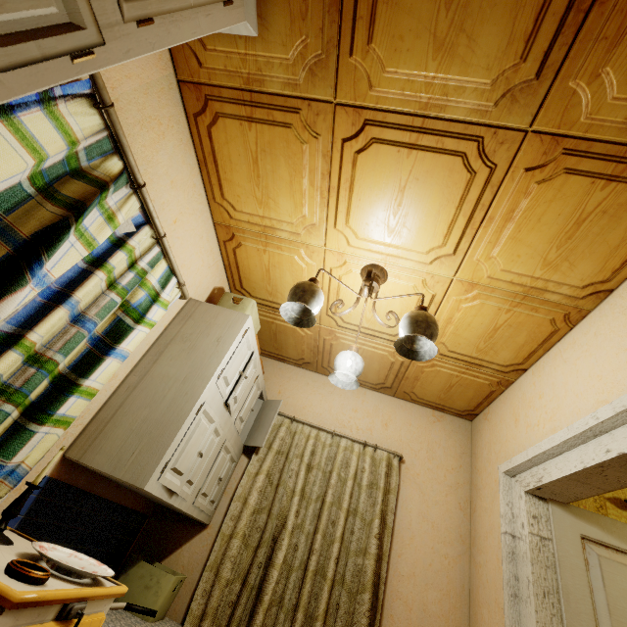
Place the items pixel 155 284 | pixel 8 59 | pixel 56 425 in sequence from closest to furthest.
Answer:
pixel 8 59, pixel 56 425, pixel 155 284

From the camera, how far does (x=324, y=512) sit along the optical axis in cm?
245

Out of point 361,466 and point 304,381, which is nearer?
point 361,466

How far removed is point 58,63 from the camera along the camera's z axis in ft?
2.17

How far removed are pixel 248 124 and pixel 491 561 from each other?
310 cm

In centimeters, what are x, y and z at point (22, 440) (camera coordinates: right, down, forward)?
(-113, 49, 122)

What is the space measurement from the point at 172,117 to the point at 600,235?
7.24ft

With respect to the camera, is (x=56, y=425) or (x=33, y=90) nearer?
(x=33, y=90)

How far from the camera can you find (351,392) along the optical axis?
127 inches

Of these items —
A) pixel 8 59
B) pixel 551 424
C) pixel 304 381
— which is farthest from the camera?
pixel 304 381

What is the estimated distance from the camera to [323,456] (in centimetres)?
277

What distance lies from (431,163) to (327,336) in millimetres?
1666

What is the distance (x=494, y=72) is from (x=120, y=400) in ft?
7.56

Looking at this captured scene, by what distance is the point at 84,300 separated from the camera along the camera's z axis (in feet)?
4.51

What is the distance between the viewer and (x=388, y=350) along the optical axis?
267 cm

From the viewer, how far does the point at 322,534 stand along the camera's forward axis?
2.38 m

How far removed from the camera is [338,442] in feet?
9.29

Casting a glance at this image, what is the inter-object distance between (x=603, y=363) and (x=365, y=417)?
1916mm

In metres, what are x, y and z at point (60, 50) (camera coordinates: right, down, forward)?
(-0.53, -0.55, 0.66)

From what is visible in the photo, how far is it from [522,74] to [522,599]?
8.28 feet

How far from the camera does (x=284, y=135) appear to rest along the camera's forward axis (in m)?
1.63

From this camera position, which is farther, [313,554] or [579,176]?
[313,554]

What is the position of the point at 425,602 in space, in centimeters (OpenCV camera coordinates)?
(79, 205, 222)
